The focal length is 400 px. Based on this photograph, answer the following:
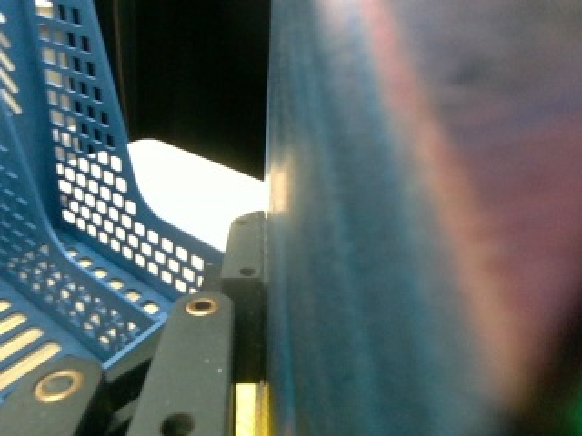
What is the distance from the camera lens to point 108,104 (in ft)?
1.02

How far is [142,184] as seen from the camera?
55.5cm

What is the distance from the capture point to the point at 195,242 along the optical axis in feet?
1.04

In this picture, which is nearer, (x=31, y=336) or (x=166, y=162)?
(x=31, y=336)

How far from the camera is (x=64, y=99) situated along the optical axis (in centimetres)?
33.7

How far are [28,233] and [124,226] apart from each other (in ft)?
0.28

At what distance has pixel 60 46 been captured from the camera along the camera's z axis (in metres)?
0.31

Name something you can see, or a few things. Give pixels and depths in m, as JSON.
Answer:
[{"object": "blue file rack", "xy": [11, 226], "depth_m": 0.294}]

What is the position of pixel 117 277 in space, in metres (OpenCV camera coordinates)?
(-0.169, 0.058, 0.371)

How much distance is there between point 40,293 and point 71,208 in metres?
0.11

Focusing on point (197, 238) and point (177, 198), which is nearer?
point (197, 238)

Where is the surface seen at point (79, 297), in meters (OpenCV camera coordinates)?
(-0.156, 0.058, 0.278)

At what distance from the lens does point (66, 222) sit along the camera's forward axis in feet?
1.32

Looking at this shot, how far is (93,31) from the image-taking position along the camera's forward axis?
28.7 centimetres

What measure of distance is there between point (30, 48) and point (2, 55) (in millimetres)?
22

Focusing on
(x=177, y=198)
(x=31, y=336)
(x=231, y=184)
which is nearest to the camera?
(x=31, y=336)

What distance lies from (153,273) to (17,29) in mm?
238

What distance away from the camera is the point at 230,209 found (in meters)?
0.54
